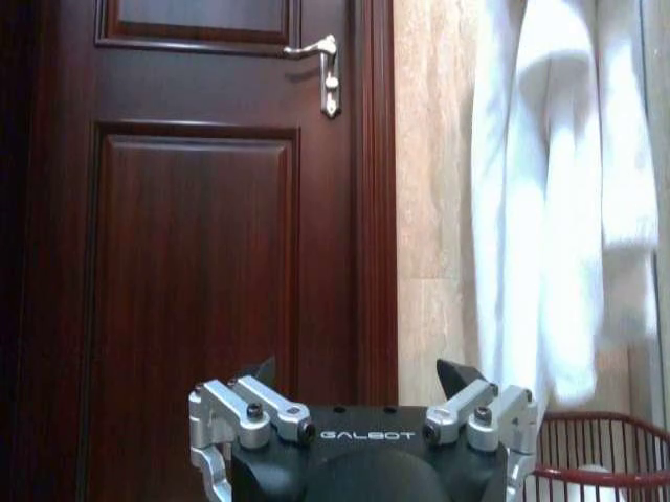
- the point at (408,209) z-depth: 27 inches
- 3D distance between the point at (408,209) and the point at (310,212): 9 inches
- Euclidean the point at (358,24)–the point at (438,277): 17 inches
